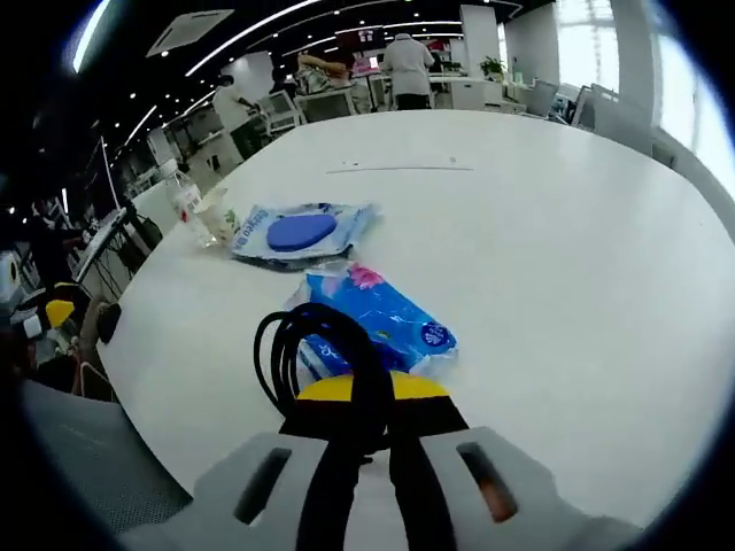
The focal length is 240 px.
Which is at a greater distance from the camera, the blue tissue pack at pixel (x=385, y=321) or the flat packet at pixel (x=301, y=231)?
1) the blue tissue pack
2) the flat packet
2
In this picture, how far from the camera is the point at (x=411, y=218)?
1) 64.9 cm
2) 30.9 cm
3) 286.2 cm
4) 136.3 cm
2
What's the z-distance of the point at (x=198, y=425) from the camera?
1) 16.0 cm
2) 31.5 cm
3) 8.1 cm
1
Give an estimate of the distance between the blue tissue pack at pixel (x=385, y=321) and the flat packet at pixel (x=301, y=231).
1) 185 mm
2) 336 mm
1
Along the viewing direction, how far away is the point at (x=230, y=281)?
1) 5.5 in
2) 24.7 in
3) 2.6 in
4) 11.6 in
4
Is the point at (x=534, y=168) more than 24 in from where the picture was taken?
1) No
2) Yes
1
